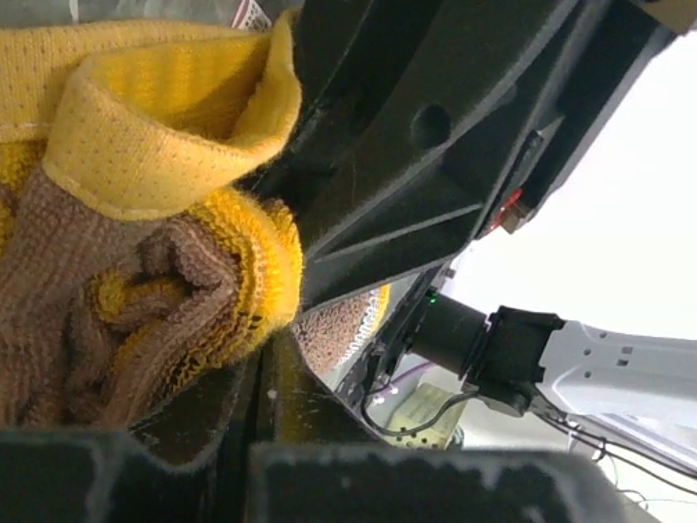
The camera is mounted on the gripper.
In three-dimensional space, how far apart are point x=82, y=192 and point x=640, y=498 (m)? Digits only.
0.949
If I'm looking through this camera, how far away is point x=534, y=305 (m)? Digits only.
0.868
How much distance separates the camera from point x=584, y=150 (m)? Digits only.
0.158
